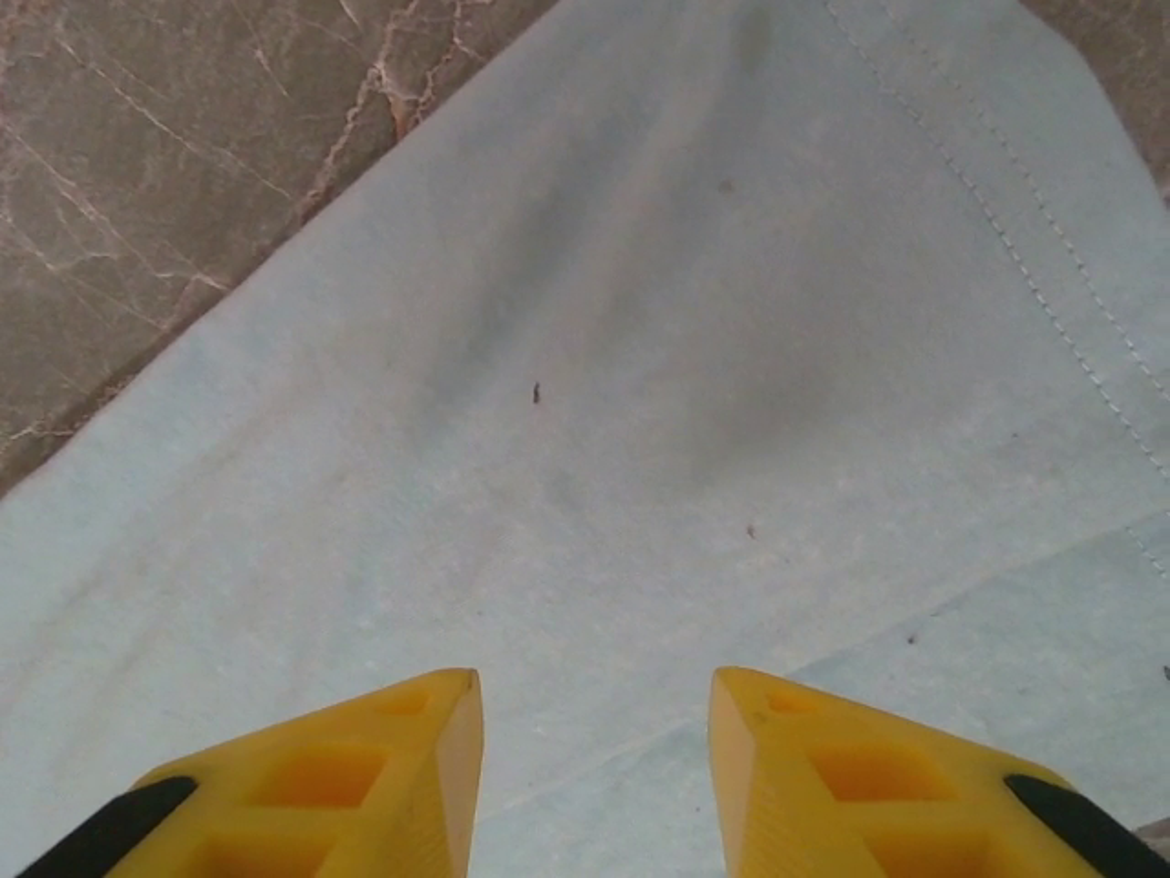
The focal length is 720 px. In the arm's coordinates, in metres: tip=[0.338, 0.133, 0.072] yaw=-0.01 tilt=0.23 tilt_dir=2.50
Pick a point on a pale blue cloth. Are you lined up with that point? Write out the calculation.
Pale blue cloth: at (823, 264)
Spot straight below the gripper: (645, 520)
Error right in the picture ~ 0.030 m
Error up in the picture ~ 0.051 m
Picture right, in the arm's axes = (cos(yaw), sin(yaw)) = (cos(-0.01), sin(-0.01)) = (1.000, -0.010)
Picture up, in the arm's axes = (-sin(yaw), cos(yaw)) = (0.010, 1.000)
Move = error right * picture right + error up * picture up = 0.030 * (1.000, -0.010) + 0.051 * (0.010, 1.000) = (0.031, 0.051) m
Goal = tip + move = (0.338, 0.133) + (0.031, 0.051) = (0.369, 0.184) m
Distance to move = sqrt(0.031**2 + 0.051**2) = 0.060 m
Lined up (within 0.02 m)? 0.060 >= 0.02, so no
